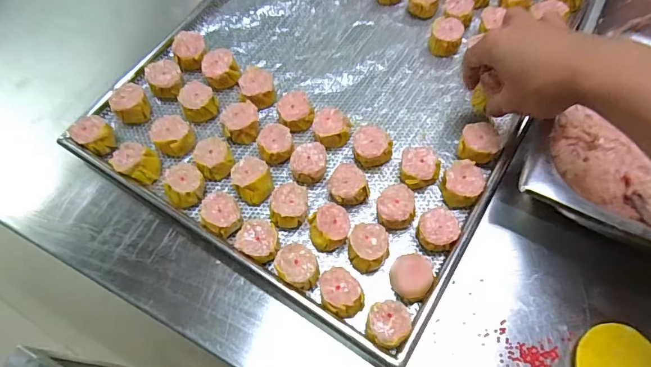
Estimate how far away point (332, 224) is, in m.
0.393
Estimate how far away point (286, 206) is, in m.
0.403
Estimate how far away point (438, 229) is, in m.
0.382
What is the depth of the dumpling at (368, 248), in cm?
39.3
